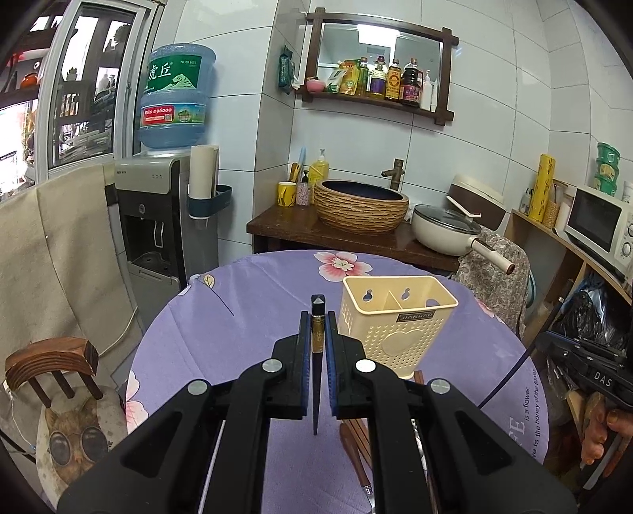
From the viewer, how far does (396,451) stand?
42 mm

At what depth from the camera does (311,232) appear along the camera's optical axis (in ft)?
2.75

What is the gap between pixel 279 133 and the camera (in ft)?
3.18

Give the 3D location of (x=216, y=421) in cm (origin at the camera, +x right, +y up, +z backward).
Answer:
(-3.3, -5.5, -6.2)

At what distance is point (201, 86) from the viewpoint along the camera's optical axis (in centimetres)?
60.3

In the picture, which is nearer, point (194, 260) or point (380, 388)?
point (380, 388)

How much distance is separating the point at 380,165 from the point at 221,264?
2.912 feet

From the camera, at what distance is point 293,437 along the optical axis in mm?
233

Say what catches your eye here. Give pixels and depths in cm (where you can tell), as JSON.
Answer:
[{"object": "purple floral tablecloth", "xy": [245, 336], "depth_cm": 37.7}, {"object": "woven basin", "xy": [360, 206], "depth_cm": 78.4}, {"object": "black chopstick", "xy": [317, 368]}, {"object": "water dispenser", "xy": [166, 222]}, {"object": "cream perforated utensil holder", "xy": [398, 325], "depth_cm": 25.7}, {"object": "cat cushion", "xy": [59, 415]}]

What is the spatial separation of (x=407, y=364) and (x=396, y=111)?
1.11 m

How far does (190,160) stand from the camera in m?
0.63

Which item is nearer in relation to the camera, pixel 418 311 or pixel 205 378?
pixel 418 311

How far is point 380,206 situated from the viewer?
2.570ft

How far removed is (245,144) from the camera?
0.79 m

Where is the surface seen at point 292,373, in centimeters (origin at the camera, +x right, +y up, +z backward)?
(-0.8, -4.1, -7.8)

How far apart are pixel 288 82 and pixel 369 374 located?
1.02 meters

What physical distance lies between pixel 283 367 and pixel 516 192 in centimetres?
149.9

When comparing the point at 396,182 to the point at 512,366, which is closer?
the point at 512,366
